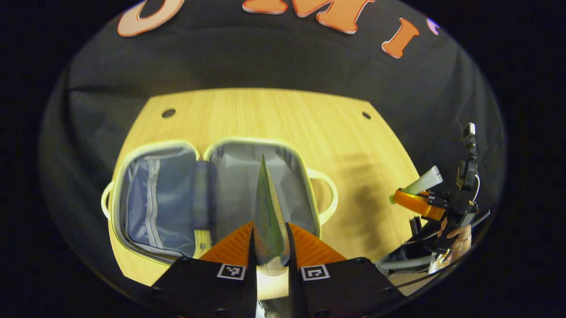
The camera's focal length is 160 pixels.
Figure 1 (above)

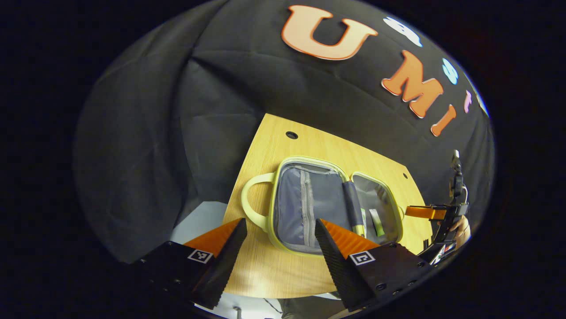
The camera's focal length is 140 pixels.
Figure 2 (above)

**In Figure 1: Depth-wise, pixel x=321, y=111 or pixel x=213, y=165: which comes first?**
pixel x=213, y=165

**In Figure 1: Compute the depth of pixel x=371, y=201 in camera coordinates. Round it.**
around 16 inches

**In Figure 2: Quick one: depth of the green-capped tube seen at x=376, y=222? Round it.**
around 15 inches

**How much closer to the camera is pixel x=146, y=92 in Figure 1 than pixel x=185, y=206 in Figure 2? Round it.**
16 inches

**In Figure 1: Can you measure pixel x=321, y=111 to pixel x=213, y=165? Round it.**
around 20 inches

